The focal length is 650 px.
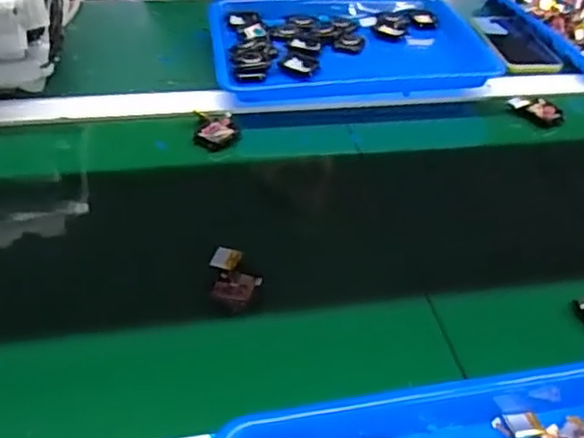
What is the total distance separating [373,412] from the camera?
423 mm

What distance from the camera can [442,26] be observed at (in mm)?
856

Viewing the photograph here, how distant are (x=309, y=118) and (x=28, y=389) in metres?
0.535

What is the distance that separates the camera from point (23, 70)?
0.705 m

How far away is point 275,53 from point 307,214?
0.516 m

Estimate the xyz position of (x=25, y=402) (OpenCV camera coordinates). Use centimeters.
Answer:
(-36.1, 24.9, 88.6)

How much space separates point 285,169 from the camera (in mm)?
1184

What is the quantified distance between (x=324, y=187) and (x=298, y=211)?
0.067 metres

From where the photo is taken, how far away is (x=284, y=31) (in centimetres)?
80.9

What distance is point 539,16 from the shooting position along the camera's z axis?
866 mm

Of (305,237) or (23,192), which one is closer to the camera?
(23,192)

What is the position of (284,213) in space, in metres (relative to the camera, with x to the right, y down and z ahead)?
(-0.014, -0.010, 1.217)

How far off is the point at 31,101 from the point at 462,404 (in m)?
0.543

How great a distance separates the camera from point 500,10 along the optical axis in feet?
3.083

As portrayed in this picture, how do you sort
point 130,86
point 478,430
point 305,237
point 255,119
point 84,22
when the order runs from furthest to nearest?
point 305,237
point 84,22
point 130,86
point 255,119
point 478,430

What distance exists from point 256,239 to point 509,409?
804 millimetres

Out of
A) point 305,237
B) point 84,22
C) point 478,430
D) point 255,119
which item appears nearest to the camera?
point 478,430

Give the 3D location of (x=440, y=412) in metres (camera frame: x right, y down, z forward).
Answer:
(0.099, 0.129, 0.429)

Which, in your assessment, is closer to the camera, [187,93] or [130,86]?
[187,93]

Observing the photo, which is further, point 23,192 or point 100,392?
point 100,392

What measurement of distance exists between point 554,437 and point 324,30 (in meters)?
0.571

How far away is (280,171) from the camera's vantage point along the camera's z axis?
1.184 metres

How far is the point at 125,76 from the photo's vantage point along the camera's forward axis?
797 millimetres
